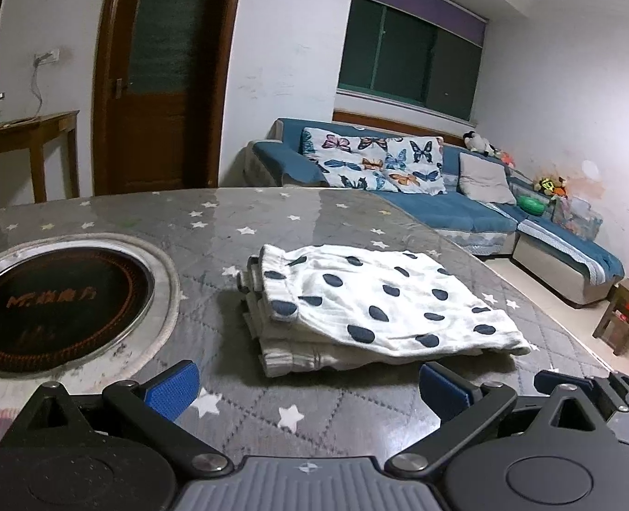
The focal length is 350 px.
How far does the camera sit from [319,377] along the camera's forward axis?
25.6cm

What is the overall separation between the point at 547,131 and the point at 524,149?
0.342 meters

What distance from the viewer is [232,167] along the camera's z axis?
227.3 centimetres

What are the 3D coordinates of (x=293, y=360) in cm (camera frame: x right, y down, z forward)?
(-1.6, 7.8, 24.6)

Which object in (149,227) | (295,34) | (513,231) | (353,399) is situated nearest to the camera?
(353,399)

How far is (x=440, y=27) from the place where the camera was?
9.494 feet

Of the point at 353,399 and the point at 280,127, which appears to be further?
the point at 280,127

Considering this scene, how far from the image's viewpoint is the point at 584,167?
226.7 centimetres

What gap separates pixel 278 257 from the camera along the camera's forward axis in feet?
1.075

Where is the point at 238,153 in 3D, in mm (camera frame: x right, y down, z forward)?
(-517, -702, 2244)

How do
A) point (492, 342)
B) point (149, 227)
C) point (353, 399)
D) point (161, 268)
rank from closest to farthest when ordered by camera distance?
point (353, 399) < point (492, 342) < point (161, 268) < point (149, 227)

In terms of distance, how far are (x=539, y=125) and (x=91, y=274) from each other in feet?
11.927

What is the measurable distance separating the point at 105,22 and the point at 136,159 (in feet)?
3.392

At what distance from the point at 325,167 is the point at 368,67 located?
1604 mm

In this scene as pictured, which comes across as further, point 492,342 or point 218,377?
point 492,342

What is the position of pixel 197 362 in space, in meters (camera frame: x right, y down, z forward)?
(-0.092, 0.083, 0.250)

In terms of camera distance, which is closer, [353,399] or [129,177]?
[353,399]

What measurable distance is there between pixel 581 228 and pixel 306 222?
2765mm

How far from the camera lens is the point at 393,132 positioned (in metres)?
2.578

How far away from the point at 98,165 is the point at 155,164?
0.441m

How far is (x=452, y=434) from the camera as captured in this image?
68mm

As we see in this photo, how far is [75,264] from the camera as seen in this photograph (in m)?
0.348

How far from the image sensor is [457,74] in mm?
3221
